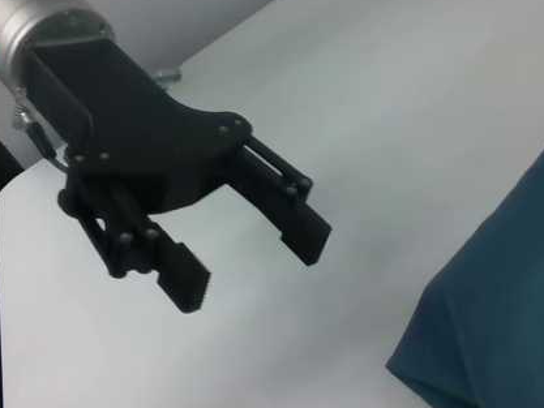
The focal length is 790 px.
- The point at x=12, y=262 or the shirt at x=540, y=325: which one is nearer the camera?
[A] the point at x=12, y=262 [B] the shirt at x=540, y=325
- [B]
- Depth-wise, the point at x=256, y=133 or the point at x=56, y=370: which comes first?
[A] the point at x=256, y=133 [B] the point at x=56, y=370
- [B]
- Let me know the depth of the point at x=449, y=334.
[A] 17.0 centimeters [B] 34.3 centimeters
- [B]
